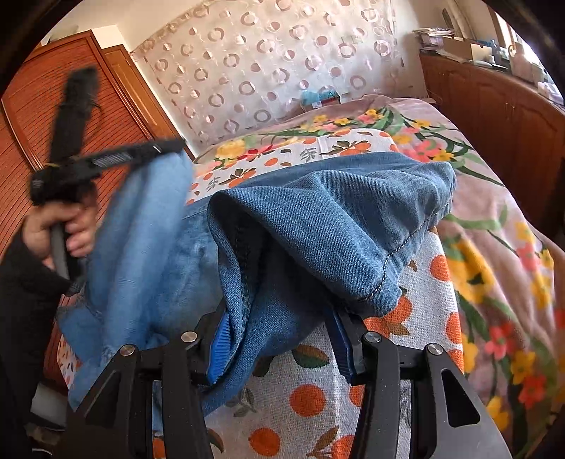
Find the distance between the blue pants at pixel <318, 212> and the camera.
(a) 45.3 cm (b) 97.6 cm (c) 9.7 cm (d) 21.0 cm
c
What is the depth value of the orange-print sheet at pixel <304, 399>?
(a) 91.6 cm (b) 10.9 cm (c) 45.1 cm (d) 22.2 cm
b
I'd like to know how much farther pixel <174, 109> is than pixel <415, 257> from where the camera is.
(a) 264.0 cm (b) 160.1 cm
b
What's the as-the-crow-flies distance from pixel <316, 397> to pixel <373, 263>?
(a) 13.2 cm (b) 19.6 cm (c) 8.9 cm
c
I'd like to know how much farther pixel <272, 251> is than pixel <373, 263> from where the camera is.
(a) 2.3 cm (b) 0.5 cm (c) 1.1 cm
a
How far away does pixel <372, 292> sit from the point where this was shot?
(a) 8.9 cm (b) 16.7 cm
a
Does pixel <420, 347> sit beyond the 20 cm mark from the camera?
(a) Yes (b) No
b
